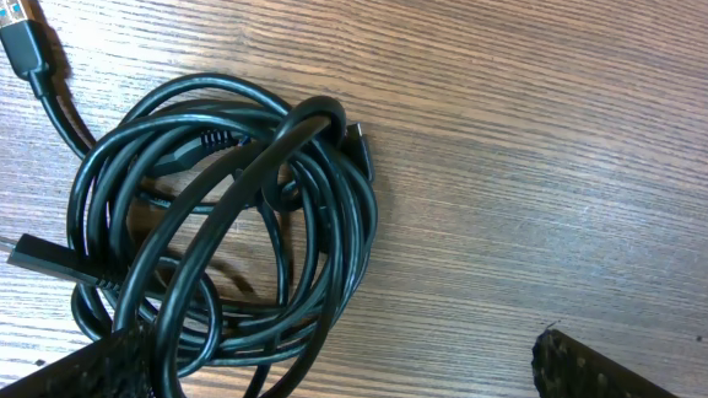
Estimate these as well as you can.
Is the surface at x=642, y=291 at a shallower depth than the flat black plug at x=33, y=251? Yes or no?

No.

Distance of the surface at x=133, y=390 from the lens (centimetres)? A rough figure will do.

8 centimetres.

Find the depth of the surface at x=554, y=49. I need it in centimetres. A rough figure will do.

19 centimetres.

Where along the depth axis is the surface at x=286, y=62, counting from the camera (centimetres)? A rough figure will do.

17 centimetres.

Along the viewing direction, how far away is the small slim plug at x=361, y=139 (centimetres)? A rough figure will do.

18 centimetres.

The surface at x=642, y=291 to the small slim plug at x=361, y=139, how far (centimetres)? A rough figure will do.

18 centimetres.

